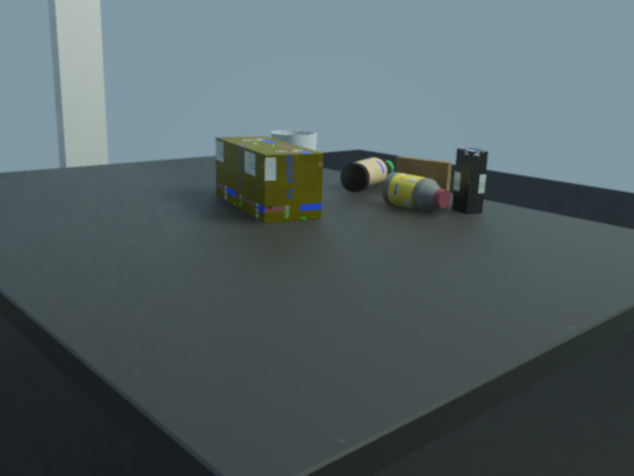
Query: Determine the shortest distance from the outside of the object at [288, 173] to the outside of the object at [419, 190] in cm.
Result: 14.3 centimeters
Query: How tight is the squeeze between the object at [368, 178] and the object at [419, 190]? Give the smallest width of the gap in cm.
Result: 8.7 centimeters
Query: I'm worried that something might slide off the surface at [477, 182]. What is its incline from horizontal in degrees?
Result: 90°
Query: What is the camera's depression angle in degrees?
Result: 15°
